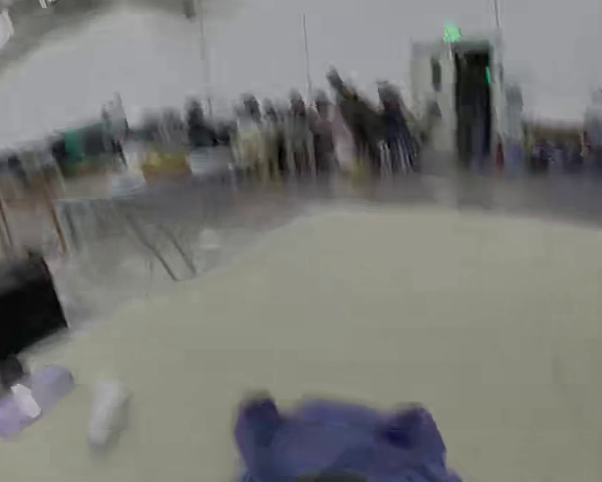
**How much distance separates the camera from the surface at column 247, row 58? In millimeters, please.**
7531 mm.

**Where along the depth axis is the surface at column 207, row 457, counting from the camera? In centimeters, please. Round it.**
42 cm.

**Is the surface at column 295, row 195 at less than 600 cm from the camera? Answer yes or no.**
Yes.

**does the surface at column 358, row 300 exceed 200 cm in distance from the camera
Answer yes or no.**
No.

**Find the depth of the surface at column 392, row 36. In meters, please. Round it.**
6.41 m.

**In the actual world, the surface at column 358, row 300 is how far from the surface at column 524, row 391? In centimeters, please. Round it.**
35 cm.

